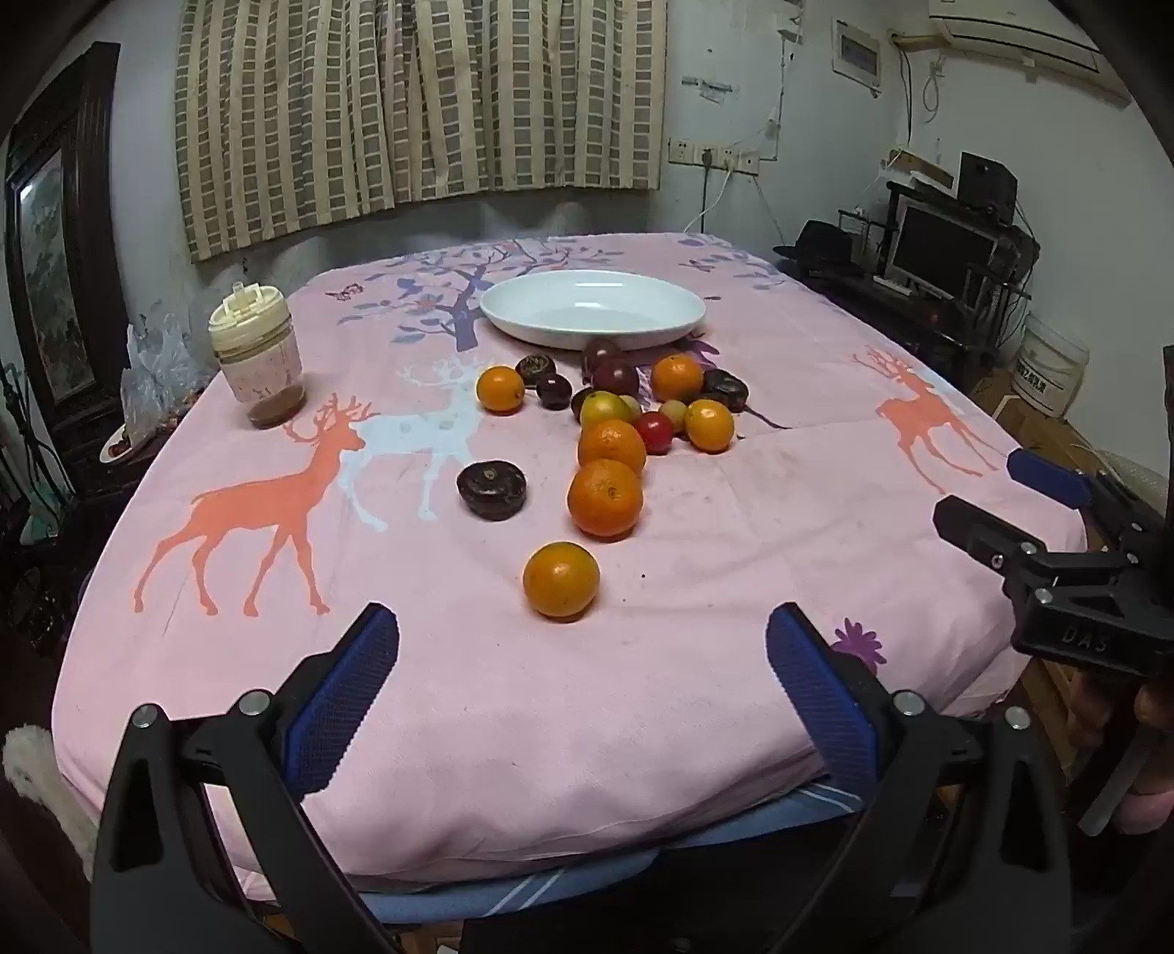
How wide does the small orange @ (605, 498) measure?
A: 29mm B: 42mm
B
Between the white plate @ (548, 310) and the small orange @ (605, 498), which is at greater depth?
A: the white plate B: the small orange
A
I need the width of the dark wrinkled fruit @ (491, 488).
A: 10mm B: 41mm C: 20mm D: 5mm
B
